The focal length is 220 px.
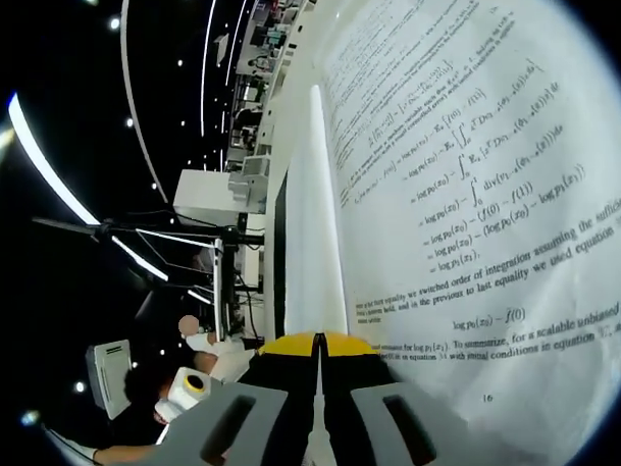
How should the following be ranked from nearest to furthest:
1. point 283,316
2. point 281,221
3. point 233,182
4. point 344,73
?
point 344,73 < point 283,316 < point 281,221 < point 233,182

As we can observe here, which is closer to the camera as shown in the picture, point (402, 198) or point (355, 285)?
point (402, 198)

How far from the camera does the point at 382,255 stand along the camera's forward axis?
85 millimetres

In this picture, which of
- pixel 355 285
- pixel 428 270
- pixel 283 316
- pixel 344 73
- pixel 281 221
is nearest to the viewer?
pixel 428 270

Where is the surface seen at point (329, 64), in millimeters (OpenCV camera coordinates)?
(18, -167, 165)

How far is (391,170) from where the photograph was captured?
83 mm

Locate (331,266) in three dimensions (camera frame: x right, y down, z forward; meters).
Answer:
(0.013, 0.021, 0.131)

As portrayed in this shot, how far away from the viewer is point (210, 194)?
403.7 cm

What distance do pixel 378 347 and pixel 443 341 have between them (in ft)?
0.121

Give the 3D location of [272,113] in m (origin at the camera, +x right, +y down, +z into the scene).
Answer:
(-0.444, -1.398, 2.219)

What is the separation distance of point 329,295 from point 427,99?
11.9 centimetres

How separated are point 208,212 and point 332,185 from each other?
14.587 feet

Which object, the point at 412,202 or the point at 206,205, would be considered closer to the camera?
the point at 412,202

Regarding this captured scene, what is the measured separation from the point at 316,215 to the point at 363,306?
89 mm

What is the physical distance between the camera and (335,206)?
0.135 metres

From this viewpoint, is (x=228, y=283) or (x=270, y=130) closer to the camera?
(x=228, y=283)

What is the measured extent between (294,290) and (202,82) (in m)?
5.519

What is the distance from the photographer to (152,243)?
1.715 ft

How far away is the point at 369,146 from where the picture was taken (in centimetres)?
10.0

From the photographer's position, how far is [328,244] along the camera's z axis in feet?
0.457

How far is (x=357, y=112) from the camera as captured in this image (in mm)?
113

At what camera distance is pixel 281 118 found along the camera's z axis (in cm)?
59.8

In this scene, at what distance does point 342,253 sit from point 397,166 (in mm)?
59
